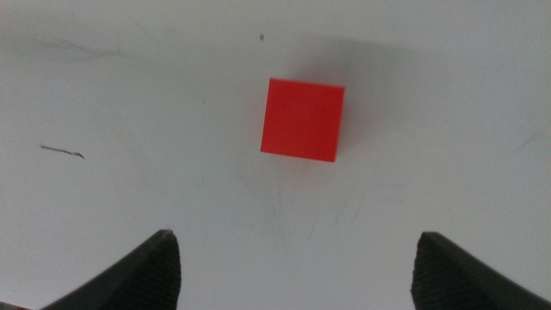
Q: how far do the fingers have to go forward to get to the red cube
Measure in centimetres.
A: 14.2 centimeters.
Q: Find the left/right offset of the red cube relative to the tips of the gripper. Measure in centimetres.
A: Right: 1.2 centimeters.
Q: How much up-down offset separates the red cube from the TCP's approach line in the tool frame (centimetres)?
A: Up: 0.8 centimeters.
